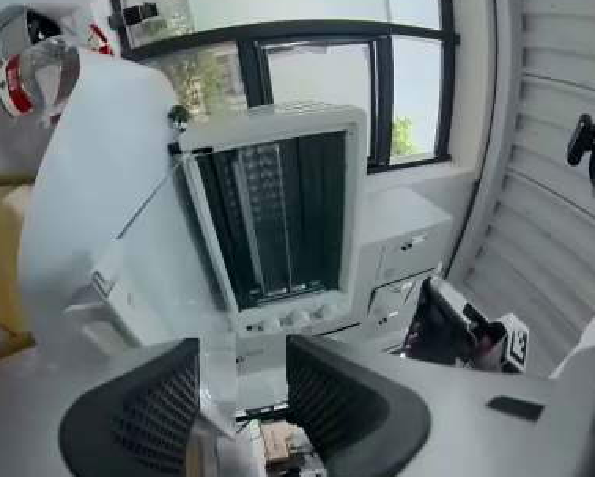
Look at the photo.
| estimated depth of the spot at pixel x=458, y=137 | 172.4 cm |
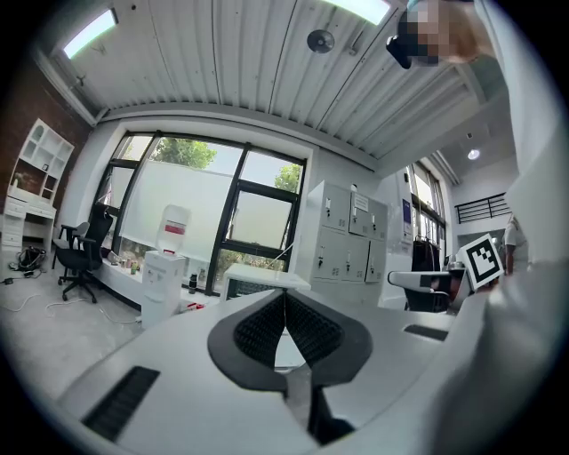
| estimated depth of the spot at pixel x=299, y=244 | 151.6 cm |
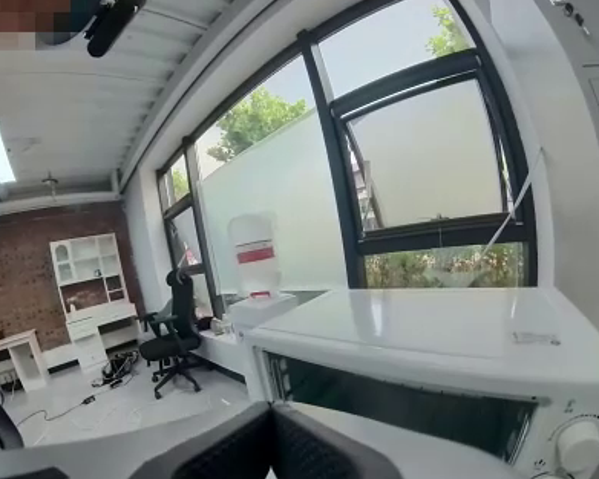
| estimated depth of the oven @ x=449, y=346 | 18.6 cm |
